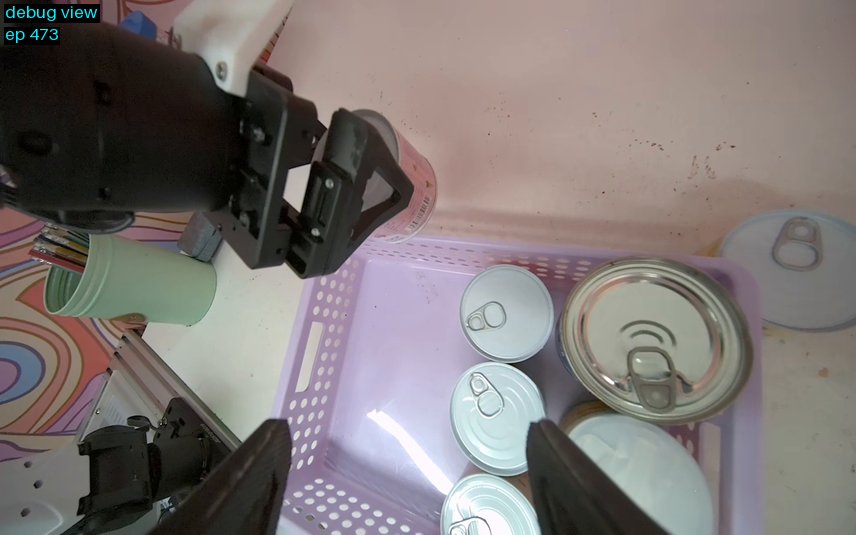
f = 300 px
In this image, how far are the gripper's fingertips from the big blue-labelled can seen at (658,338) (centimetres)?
15.9 cm.
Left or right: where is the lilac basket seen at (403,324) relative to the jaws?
Left.
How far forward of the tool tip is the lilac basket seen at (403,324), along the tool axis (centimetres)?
22.2 cm.
